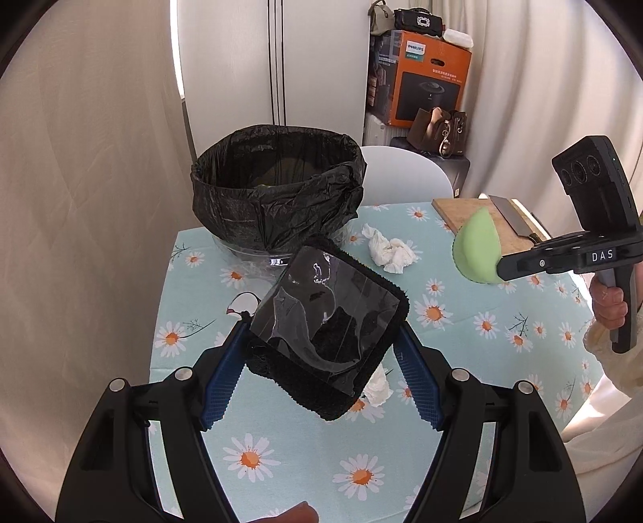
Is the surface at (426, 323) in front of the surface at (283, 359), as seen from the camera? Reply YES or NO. NO
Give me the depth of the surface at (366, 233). 42.6 centimetres
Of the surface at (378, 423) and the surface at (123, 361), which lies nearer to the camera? the surface at (378, 423)
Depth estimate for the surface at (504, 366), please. 28.5 centimetres
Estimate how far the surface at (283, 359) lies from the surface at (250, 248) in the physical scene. 22.1 centimetres
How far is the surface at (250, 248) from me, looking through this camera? 29.6 centimetres
